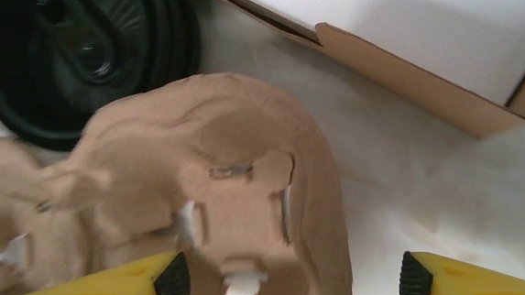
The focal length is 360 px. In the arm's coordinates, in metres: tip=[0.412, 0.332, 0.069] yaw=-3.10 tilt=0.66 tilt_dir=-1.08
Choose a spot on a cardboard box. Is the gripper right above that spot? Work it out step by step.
Cardboard box: pixel (471, 112)
Spot straight below the gripper: (310, 259)
Offset right in the picture ≈ 0.046 m
Offset up in the picture ≈ 0.042 m
Picture right, in the arm's axes = (cos(yaw), sin(yaw)) = (cos(-3.10), sin(-3.10)) = (-0.999, -0.042)
Picture up, in the arm's axes = (-sin(yaw), cos(yaw)) = (0.042, -0.999)
Move = offset right × picture right + offset up × picture up = 0.046 × (-0.999, -0.042) + 0.042 × (0.042, -0.999) = (-0.044, -0.044) m
New position = tip + move = (0.412, 0.332) + (-0.044, -0.044) = (0.368, 0.288) m
Distance to move = √((-0.044)² + (-0.044)²) = 0.062 m
Lined up (within 0.02 m)? 0.062 ≥ 0.02, so no
